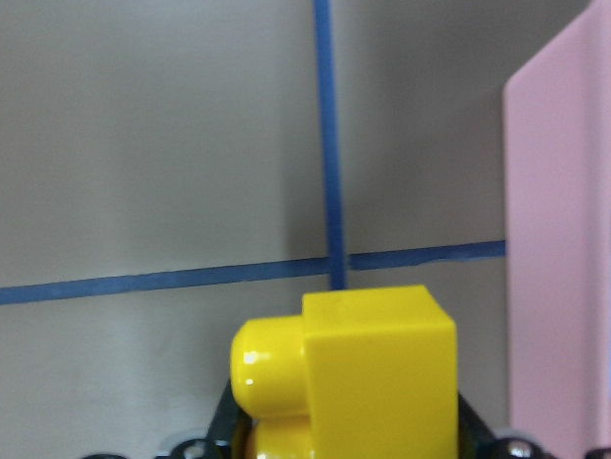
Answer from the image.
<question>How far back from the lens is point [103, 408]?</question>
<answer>27.9 cm</answer>
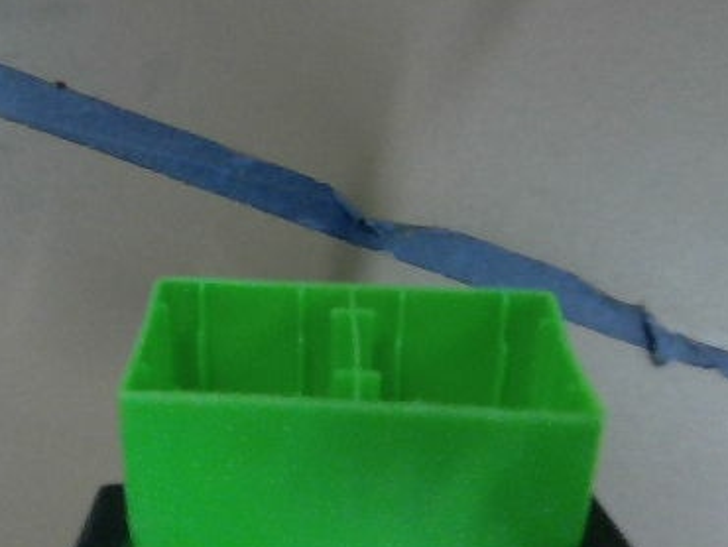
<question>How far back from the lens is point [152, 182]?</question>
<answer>18.0 cm</answer>
